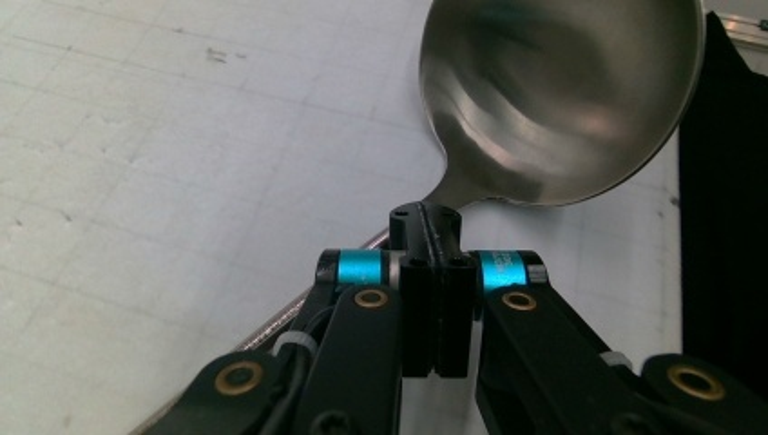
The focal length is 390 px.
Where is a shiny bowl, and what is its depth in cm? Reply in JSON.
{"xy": [564, 93], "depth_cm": 9.6}
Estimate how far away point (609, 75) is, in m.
0.089
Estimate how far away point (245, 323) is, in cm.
10.4
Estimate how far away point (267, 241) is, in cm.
11.4
